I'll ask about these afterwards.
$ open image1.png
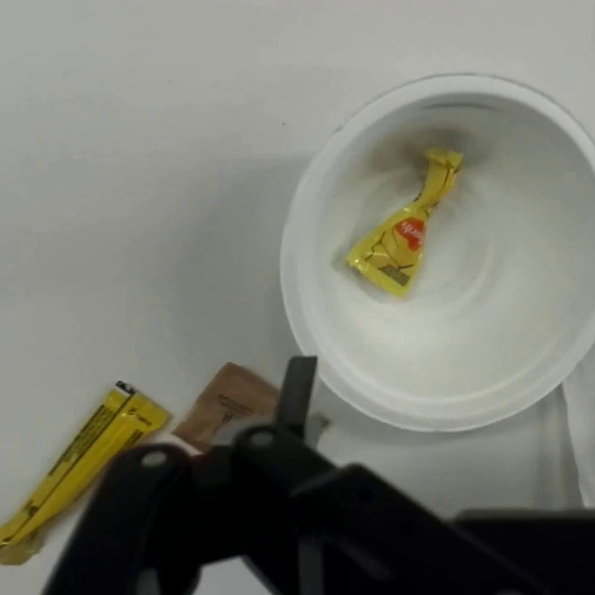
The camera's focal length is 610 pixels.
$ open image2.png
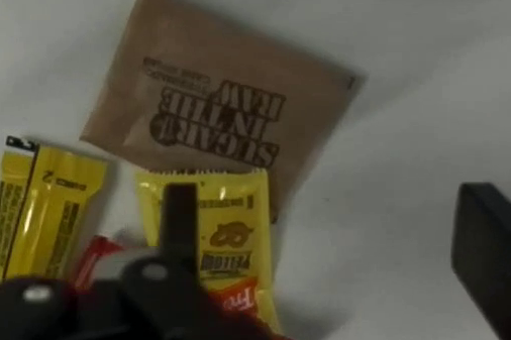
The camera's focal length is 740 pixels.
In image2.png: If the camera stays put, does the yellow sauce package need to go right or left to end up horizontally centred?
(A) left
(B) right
B
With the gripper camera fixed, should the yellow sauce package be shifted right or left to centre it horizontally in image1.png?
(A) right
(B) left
B
